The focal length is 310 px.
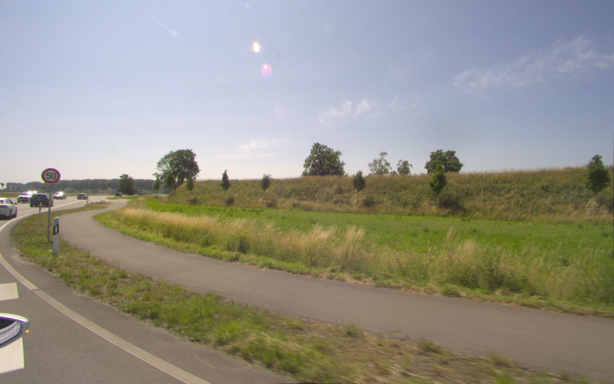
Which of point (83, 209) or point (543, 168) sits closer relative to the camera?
point (83, 209)

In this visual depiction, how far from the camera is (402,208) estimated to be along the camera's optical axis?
4406cm

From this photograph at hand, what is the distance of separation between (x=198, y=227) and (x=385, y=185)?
40.5m

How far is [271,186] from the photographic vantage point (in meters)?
62.1

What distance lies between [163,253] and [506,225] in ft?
106

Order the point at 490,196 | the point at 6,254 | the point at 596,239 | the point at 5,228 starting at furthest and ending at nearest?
the point at 490,196
the point at 596,239
the point at 5,228
the point at 6,254

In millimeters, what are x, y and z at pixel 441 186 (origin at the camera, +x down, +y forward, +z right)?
(-1475, 41472, 17754)

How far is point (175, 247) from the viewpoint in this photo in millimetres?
11882

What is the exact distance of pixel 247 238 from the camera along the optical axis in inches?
444

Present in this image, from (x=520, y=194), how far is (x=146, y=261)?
43.3 meters

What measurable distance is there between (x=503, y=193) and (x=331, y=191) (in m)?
25.0

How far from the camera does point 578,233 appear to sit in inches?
977

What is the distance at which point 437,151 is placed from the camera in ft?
211

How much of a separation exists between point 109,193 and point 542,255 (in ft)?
289

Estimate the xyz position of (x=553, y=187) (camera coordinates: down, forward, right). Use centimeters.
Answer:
(-129, 3876, 3034)

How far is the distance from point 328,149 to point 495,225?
46039 millimetres

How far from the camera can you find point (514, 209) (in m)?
37.4

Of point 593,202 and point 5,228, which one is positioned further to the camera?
point 593,202

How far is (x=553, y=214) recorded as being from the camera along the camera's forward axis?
34875mm

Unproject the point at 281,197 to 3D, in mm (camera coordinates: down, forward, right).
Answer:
(-42, 56654, -4665)

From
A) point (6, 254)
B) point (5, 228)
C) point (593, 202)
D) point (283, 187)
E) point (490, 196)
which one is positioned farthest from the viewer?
point (283, 187)

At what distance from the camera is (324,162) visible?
70.8 metres

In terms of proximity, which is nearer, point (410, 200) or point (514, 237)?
point (514, 237)
